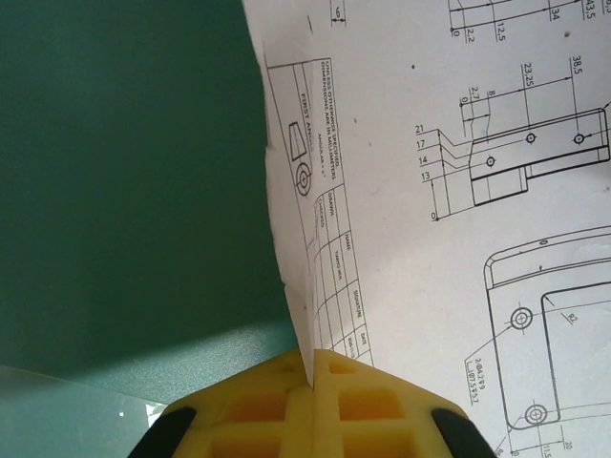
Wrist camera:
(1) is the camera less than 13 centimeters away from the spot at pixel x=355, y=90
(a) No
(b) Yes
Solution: b
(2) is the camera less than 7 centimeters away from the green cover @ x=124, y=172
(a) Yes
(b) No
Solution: b
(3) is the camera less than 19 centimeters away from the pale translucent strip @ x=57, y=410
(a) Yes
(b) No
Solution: a
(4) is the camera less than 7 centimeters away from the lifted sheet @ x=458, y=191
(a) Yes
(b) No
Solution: b
